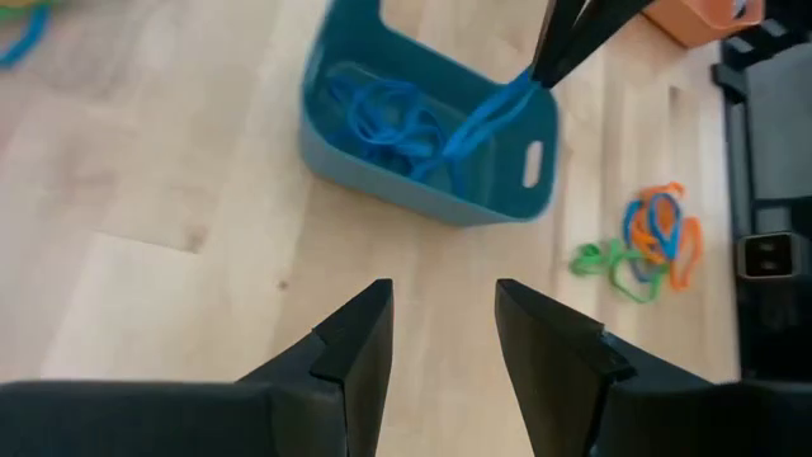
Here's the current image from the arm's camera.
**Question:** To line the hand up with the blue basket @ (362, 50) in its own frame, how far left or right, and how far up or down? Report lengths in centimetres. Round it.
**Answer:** left by 4 cm, up by 8 cm

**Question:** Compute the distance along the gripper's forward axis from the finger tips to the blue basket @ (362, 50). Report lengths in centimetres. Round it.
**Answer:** roughly 19 cm

